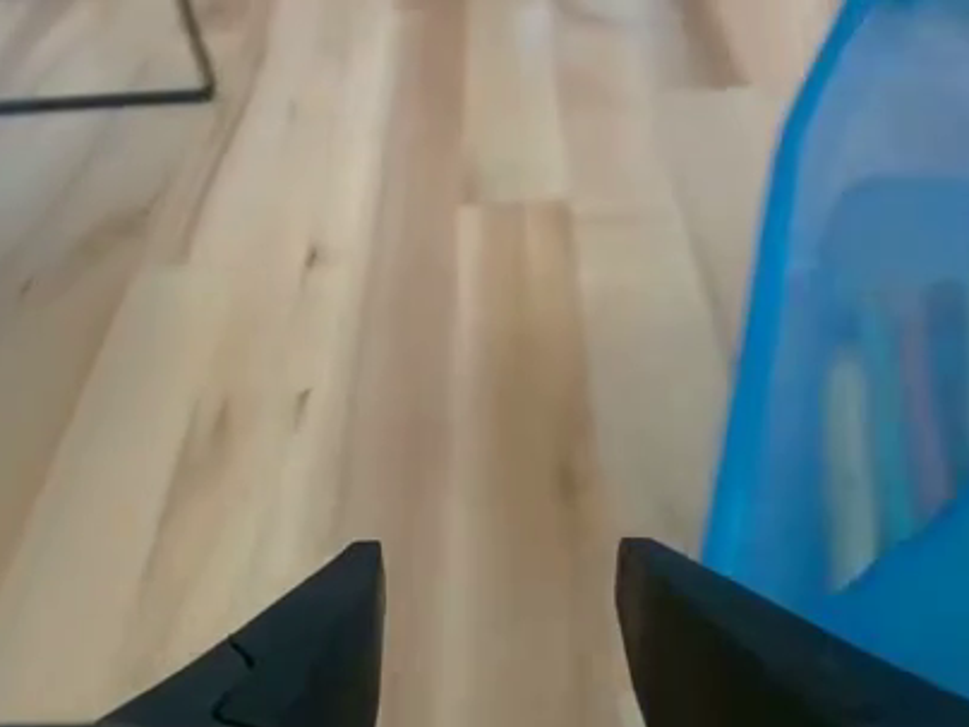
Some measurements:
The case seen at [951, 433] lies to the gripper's right.
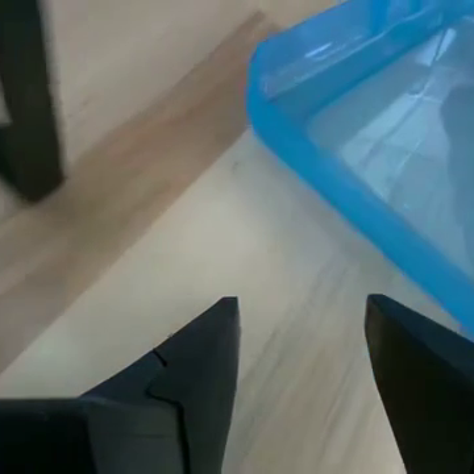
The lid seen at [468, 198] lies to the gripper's right.
